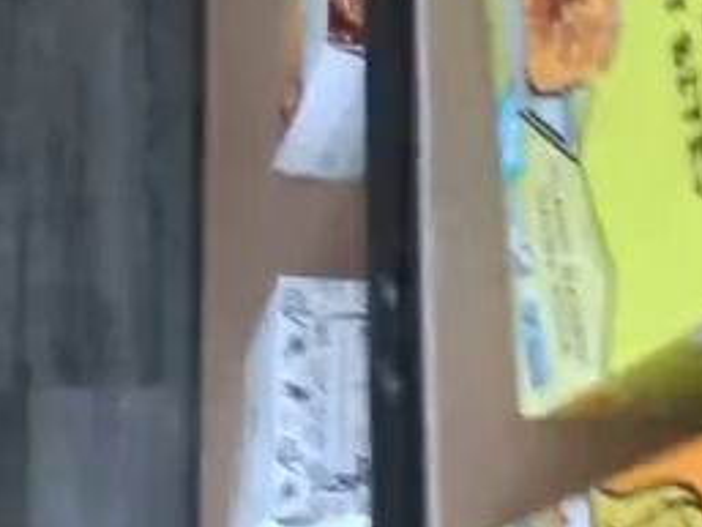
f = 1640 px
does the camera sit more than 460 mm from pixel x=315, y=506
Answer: Yep.
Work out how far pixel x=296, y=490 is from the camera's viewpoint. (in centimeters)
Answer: Estimated at 78.2 cm.
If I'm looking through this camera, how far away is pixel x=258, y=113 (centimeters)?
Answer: Looks like 102.9 cm.
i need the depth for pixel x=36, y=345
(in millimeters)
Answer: I'd estimate 1047 mm.
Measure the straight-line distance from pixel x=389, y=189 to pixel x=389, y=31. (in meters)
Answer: Close to 0.039 m.
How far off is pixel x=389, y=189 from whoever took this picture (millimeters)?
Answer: 376 mm or so.
